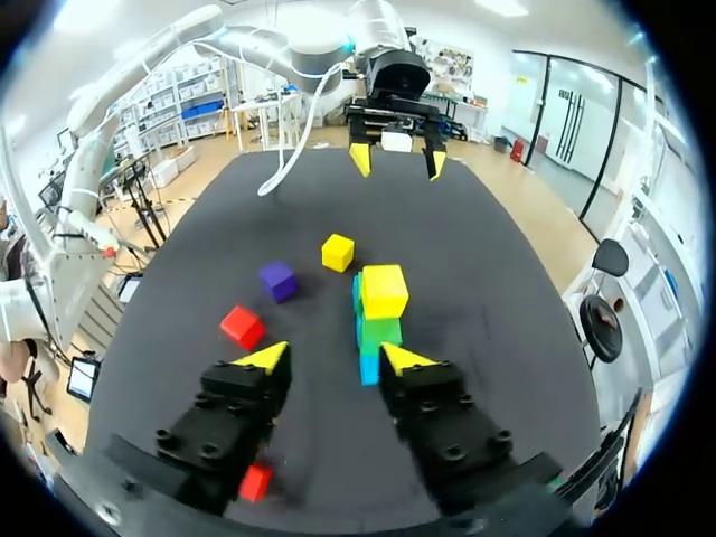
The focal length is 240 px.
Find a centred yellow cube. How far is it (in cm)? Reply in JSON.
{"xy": [384, 293], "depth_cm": 16.7}
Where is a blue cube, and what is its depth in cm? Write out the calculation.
Position in the image: (276, 274)
Opposite edges: (271, 263), (288, 298)
Size in the image = sqrt((288 - 271)**2 + (298 - 263)**2) = 39 px
Real size ~ 4.5 cm
Depth = focal length * real size / size in the image = 240 * 4.5 / 39 = 27.7 cm
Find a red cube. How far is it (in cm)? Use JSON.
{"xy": [242, 324], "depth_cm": 20.7}
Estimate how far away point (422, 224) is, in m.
0.373
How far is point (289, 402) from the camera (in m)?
0.184
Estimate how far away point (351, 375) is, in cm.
20.6
